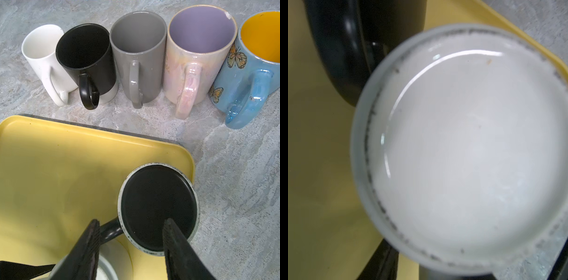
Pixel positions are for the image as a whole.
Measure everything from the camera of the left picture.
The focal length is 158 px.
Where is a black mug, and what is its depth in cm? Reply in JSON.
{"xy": [158, 208], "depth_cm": 15.3}
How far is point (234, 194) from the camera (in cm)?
23.6
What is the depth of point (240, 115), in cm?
20.1
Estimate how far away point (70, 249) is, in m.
0.23
